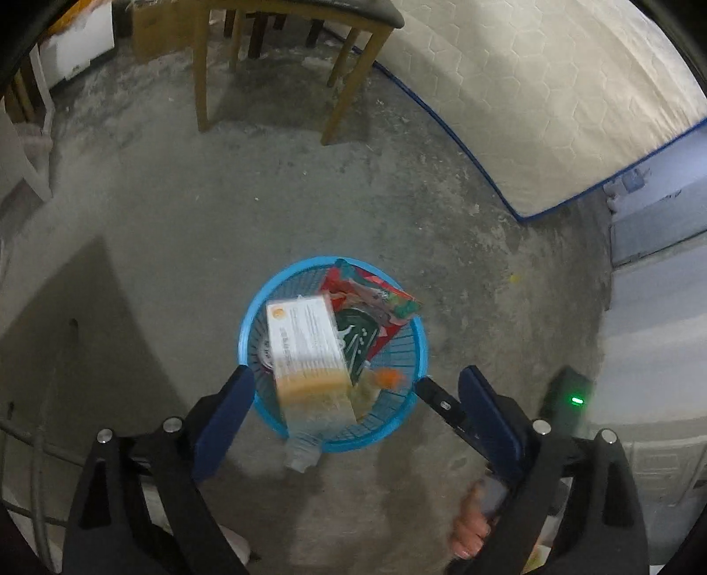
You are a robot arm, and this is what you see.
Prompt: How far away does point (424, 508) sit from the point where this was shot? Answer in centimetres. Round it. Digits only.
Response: 54

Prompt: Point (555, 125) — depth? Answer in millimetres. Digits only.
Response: 562

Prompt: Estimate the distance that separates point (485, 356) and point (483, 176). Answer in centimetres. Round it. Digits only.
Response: 67

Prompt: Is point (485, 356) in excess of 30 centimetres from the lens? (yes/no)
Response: Yes

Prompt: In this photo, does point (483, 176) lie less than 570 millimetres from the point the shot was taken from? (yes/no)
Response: No

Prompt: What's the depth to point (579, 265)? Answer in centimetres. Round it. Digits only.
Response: 113

